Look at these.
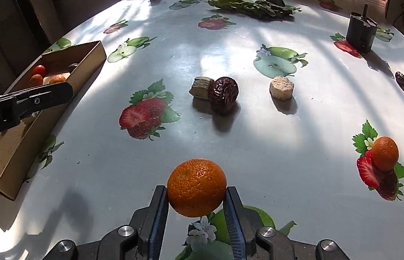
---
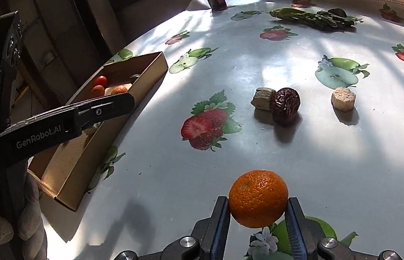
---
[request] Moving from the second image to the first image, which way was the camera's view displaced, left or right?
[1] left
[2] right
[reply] [2] right
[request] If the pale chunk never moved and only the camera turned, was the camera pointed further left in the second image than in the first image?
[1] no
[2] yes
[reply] [2] yes
